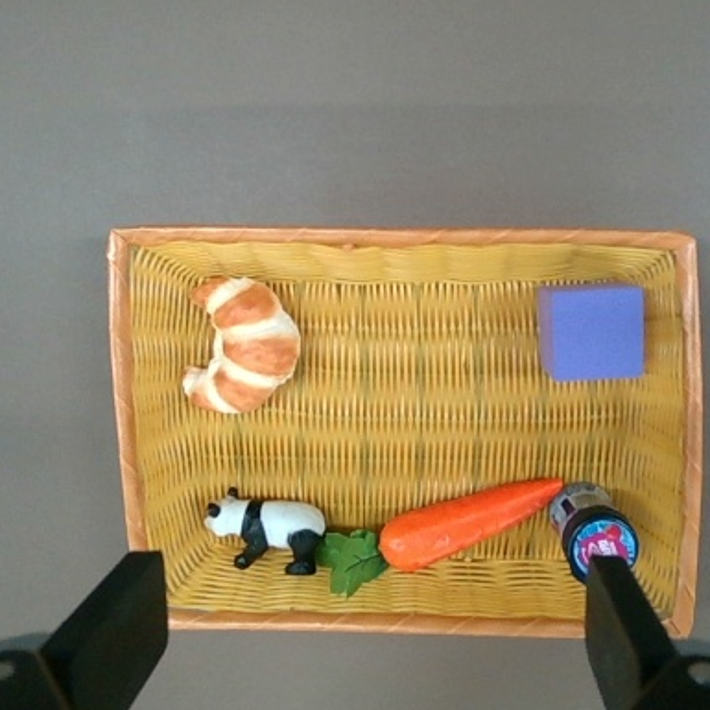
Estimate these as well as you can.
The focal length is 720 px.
How far is the basket near (421, 401) displaced sideways from the gripper fingers? Tell me briefly. Answer: Just about 0.4 inches to the right.
Still short of the basket near (421, 401) after the jaws advance 40 inches straight ahead? (yes/no) Answer: no
